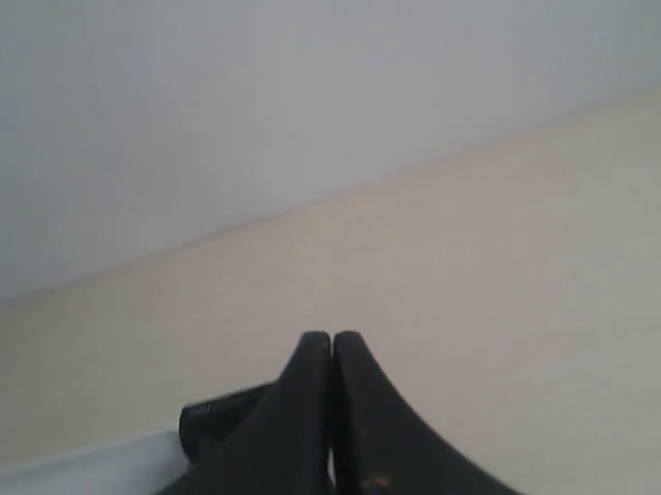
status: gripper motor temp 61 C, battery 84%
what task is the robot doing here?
Can't tell for sure from this one frame, but it may be handling the dark rounded object by the fingers.
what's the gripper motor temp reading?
The gripper motor temp is 61 C.
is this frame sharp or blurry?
It's blurry, with soft edges and little fine detail.
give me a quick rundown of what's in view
Dark gripper fingers come up from the bottom of the frame, with a dark rounded object just to their left and something pale at the lower left corner. Behind them is a plain beige surface, with a grey area above it along a slanted edge.
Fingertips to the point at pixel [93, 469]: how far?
About 378 millimetres.
